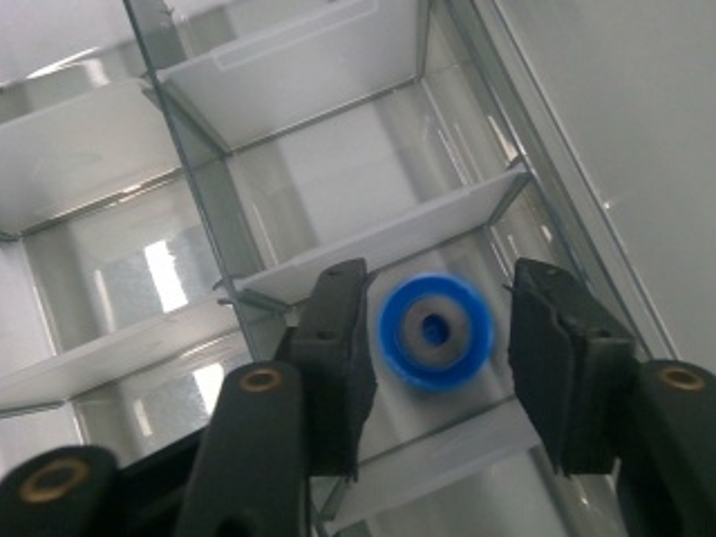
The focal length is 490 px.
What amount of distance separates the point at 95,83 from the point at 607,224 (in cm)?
15.6

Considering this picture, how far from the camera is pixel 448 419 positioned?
0.417 feet

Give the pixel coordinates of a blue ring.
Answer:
(435,332)

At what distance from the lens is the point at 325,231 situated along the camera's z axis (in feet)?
0.455

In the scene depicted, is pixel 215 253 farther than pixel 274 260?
No

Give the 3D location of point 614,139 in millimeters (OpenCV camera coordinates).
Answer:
(73, -37, 132)

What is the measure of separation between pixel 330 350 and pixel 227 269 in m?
0.043

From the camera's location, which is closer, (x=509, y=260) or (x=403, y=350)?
(x=403, y=350)

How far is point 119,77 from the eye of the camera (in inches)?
5.98

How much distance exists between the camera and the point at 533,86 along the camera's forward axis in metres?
0.136

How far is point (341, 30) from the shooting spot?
0.109 m

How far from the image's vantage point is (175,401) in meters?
0.134

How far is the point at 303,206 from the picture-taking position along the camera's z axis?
14.0 cm

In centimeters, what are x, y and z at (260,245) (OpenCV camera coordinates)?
(-2.7, -0.7, 13.9)

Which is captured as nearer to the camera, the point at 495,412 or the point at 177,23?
the point at 495,412

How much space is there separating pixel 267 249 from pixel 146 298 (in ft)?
0.119

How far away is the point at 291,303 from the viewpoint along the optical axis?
4.90 inches
